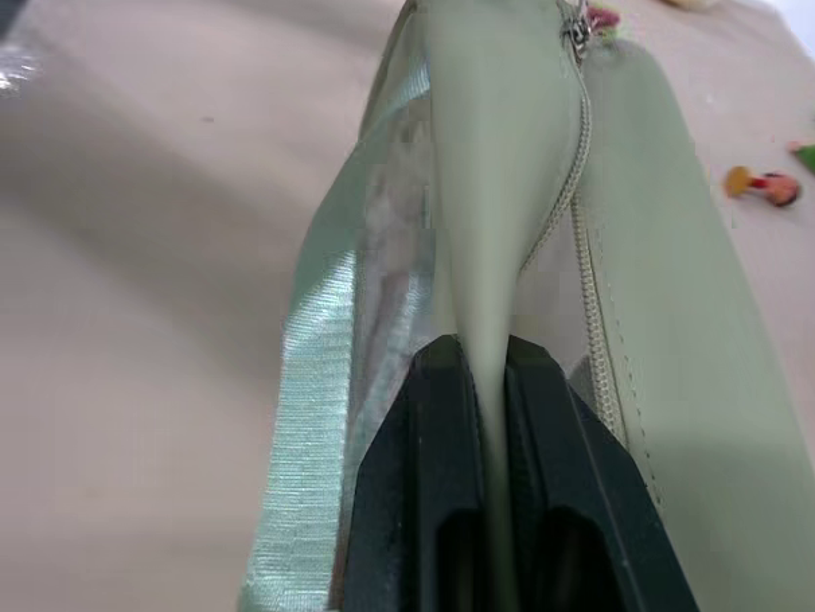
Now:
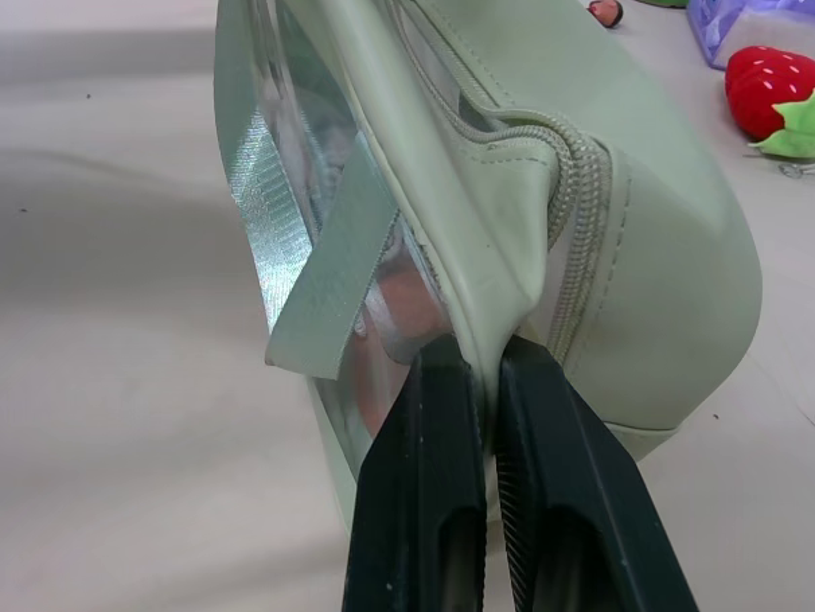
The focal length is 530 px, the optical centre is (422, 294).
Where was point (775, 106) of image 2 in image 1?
out of view
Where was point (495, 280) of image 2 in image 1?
moved
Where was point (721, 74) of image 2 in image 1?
out of view
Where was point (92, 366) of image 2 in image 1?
[68, 460]
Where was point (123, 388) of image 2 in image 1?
[87, 502]
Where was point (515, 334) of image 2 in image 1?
on the gripper
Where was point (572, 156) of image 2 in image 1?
moved
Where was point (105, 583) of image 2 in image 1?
out of view
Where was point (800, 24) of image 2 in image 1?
out of view
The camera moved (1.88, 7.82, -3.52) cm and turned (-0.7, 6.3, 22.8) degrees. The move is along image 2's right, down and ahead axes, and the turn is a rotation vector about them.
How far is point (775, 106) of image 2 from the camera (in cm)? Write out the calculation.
In image 1: out of view, so can't triangulate
Depth by eye ≈ 36.7 cm
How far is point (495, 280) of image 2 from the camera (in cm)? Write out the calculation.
In image 1: it moved, so can't triangulate
Depth by eye ≈ 8.4 cm
